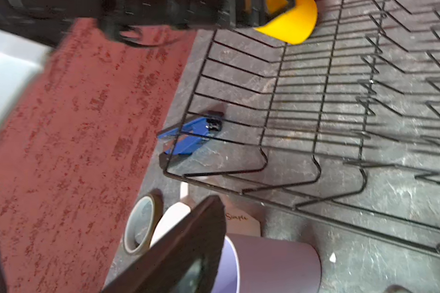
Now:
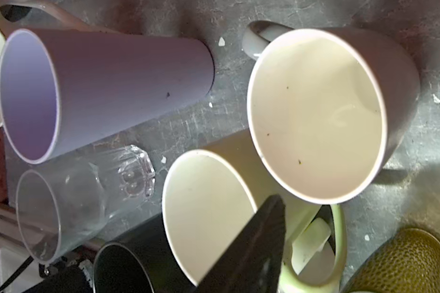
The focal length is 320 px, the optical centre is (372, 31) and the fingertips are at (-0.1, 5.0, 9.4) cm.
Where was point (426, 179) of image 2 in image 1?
out of view
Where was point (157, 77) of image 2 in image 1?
[285, 289]
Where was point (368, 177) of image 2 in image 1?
out of view
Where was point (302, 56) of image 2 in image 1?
out of view
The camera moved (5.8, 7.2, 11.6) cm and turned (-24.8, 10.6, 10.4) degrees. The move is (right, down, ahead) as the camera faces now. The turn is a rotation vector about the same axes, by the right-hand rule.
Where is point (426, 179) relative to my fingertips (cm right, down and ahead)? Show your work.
Same point in image 1: out of view, so can't triangulate
Depth by eye ≈ 23.9 cm
Right of the camera ≈ 4.1 cm
Down from the camera ≈ 10.3 cm
From the fingertips = (right, down, depth) − fingertips = (4.1, 10.3, 23.9) − (-0.1, 5.0, 9.4) = (4.2, 5.3, 14.5) cm
Between the fingers? no
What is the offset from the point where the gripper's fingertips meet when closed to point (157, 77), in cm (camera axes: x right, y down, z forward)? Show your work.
Same point in image 1: (285, 289)
Lens distortion: small
Without the rotation = (285, 289) rotated by (24.8, -10.6, -10.4) degrees = (273, 132)
Shift in x = 273 − 157 = 116 px
Pixels from centre = 273 − 372 = -99 px
Depth = (focal length × move right − pixels from centre × move ahead) / shift = (320 × 5.8 − (-99) × 11.6) / 116 = (1856 − (-1148.4)) / 116 = 3004.4 / 116 = 25.9 cm
Right of the camera ≈ -17.4 cm
Down from the camera ≈ 3.5 cm
From the fingertips = (right, down, depth) − fingertips = (-17.4, 3.5, 25.9) − (-0.1, 5.0, 9.4) = (-17.3, -1.5, 16.5) cm
Between the fingers? no
